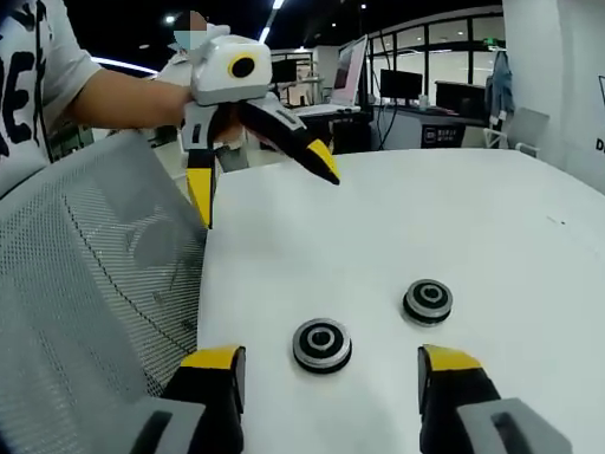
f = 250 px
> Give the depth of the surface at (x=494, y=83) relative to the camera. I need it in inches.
about 58.4 in
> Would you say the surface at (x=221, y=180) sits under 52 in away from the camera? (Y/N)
Y
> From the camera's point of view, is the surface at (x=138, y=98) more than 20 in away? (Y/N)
N
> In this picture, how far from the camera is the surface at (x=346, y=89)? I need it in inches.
about 28.8 in
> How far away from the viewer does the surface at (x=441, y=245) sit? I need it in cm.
about 26.9 cm
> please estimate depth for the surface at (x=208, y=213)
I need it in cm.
about 19.7 cm
